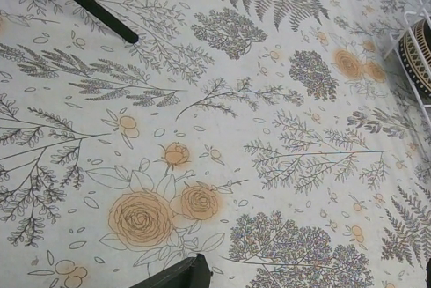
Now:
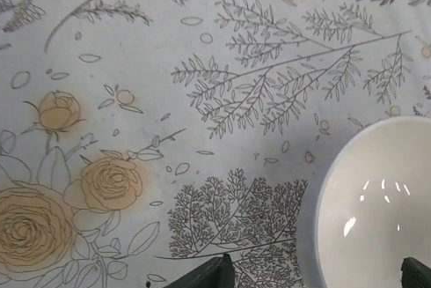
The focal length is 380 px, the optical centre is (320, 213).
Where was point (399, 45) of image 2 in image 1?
[382, 157]
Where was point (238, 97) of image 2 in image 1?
[282, 168]
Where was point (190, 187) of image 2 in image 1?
[246, 215]
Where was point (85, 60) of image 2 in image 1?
[197, 129]
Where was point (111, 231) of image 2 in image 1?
[194, 232]
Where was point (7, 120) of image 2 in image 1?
[147, 152]
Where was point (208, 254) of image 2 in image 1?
[253, 262]
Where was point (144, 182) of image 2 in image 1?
[219, 206]
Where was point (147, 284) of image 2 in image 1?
[210, 273]
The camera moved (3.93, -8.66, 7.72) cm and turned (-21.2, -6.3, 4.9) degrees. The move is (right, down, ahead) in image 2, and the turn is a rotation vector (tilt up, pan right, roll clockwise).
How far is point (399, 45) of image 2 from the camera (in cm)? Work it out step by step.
Same point in image 1: (382, 157)
Lens distortion: small
Without the rotation = (382, 157) rotated by (21.2, 6.3, -4.9) degrees = (426, -15)
Shift in y = -15 - 45 = -60 px
Pixels from centre = -15 - 213 = -228 px
Depth = (focal length * move down - pixels from centre * move ahead) / shift = (380 * (-8.66) - (-228) * 7.72) / (-60) = (-3290.8 - (-1760.16)) / (-60) = -1530.64 / (-60) = 25.5 cm
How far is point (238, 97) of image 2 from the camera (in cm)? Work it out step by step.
Same point in image 1: (282, 168)
Lens distortion: small
Without the rotation = (282, 168) rotated by (21.2, 6.3, -4.9) degrees = (312, 14)
Shift in y = 14 - 97 = -83 px
Pixels from centre = 14 - 213 = -199 px
Depth = (focal length * move down - pixels from centre * move ahead) / shift = (380 * (-8.66) - (-199) * 7.72) / (-83) = (-3290.8 - (-1536.28)) / (-83) = -1754.52 / (-83) = 21.1 cm
